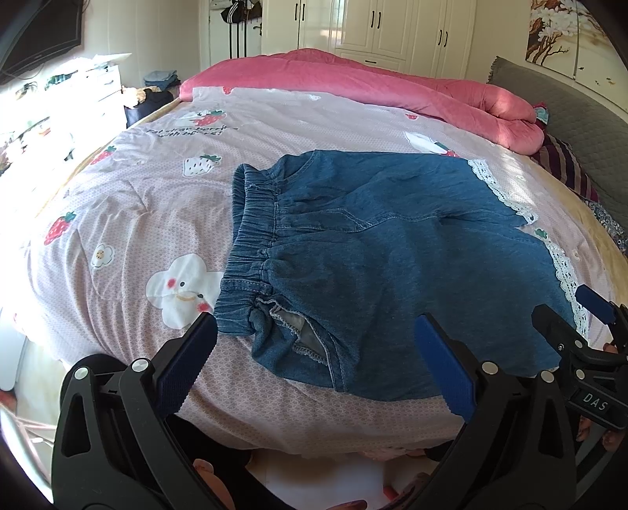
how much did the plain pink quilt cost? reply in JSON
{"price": null, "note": "can't tell the price from a photo"}
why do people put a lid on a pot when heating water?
It traps heat and steam, so the water boils sooner.
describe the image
A blue denim garment lies flat on a bed with a strawberry-print sheet, with black gripper parts in the foreground and white cabinets behind.
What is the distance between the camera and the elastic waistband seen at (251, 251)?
8.0 inches.
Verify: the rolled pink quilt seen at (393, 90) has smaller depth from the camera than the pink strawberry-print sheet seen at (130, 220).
Nope.
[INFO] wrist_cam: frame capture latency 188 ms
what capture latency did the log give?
188 ms
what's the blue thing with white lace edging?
denim pants
